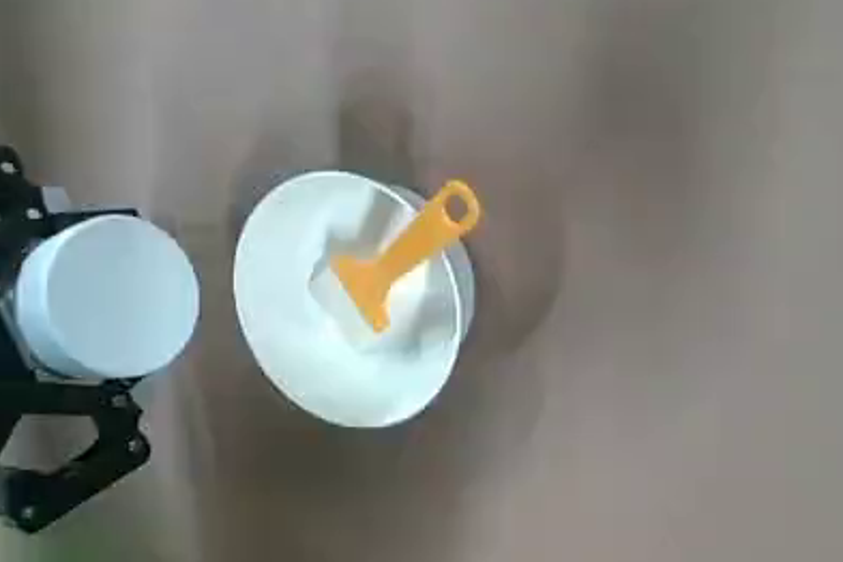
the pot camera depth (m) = 0.268
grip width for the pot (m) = 0.059
